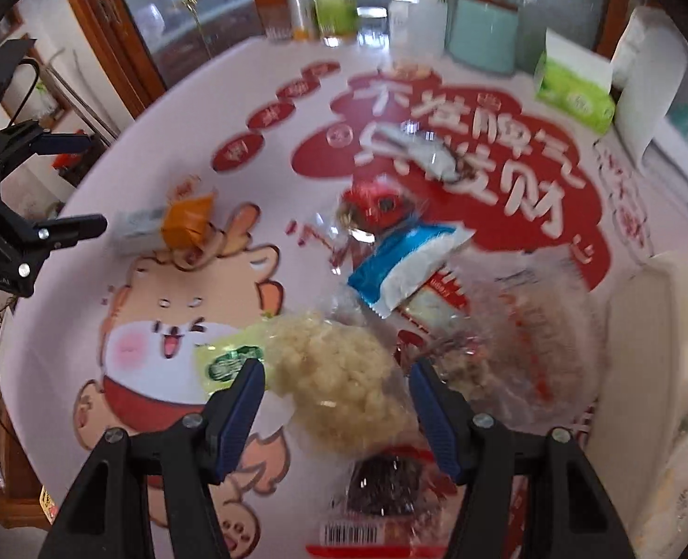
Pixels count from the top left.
Which of these is closer to the viewer: the point at (x=237, y=294) or the point at (x=385, y=70)? The closer one is the point at (x=237, y=294).
Which of these is closer to the viewer: the point at (x=292, y=109) or the point at (x=444, y=200)? The closer one is the point at (x=444, y=200).
Which of these is closer to the viewer: the point at (x=314, y=308) or the point at (x=370, y=423)? The closer one is the point at (x=370, y=423).
What depth does the camera see the point at (x=349, y=301) at? Somewhere near 0.185 metres.
Determine the distance from the point at (x=385, y=70) to the point at (x=349, y=301). 0.339 metres or so.
Between the point at (x=292, y=109) and the point at (x=444, y=200), what's the distance? Looks like 0.205 metres.
Roughly how far is the point at (x=237, y=294) from the point at (x=370, y=423) in the actual scene? Approximately 0.125 metres.
